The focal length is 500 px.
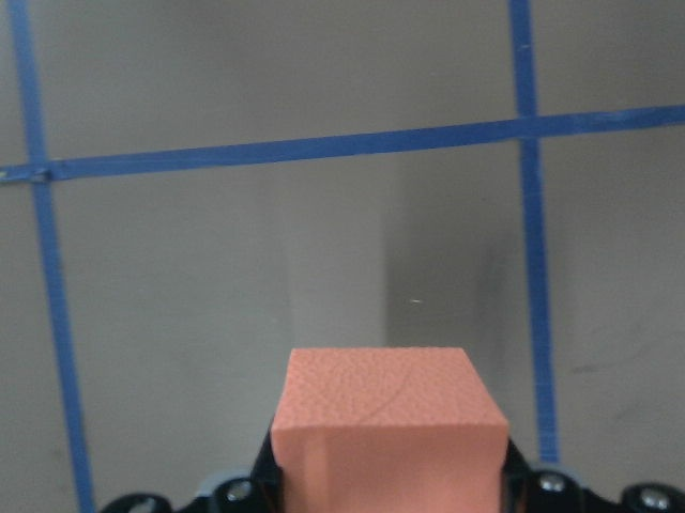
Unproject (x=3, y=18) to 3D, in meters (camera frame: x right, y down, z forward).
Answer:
(-0.171, -0.119, 0.247)

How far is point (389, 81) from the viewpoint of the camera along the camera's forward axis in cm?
23.8

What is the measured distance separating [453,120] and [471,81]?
0.020 m

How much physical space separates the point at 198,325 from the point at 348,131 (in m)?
0.123

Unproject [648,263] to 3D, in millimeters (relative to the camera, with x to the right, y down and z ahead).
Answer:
(146, 3, 239)

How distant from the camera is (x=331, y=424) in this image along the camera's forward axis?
0.393 feet

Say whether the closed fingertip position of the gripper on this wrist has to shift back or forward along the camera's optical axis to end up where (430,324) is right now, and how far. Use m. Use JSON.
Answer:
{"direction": "forward", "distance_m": 0.087}

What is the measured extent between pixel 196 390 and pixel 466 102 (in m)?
0.198

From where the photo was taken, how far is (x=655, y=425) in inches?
9.68

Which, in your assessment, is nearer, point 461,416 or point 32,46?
point 461,416

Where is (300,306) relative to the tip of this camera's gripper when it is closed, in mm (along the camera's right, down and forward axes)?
(-34, -33, 91)

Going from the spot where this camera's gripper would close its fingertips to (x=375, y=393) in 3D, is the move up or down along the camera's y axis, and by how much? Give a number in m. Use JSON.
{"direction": "up", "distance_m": 0.021}

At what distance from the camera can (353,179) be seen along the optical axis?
24.3 cm

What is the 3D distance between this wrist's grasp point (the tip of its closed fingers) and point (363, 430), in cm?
4.4

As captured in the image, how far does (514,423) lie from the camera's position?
25.0 cm

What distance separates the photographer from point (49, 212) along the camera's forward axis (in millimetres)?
253

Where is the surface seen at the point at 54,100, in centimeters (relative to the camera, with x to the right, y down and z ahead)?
(-14.6, -7.8, 24.8)

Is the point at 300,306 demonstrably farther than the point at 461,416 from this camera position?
Yes

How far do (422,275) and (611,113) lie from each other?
117 mm

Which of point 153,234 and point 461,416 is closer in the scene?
point 461,416

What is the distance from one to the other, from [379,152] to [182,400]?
0.162 metres

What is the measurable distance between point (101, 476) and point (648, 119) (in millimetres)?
329

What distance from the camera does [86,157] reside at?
0.819 ft

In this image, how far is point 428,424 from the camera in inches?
4.71

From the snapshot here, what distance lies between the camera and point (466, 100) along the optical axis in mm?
237
